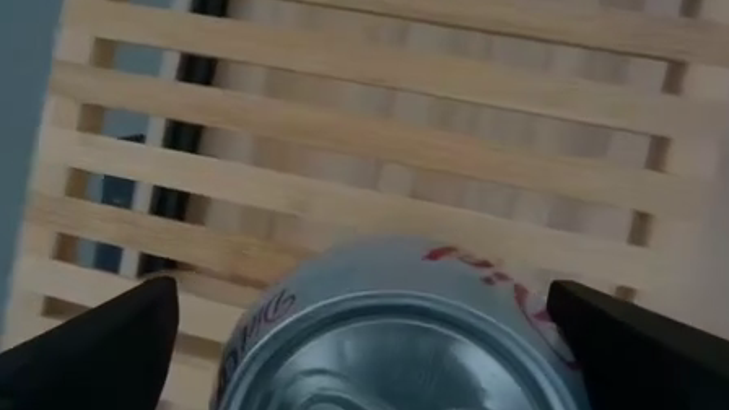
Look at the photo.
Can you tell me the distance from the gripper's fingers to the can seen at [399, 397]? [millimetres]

27mm

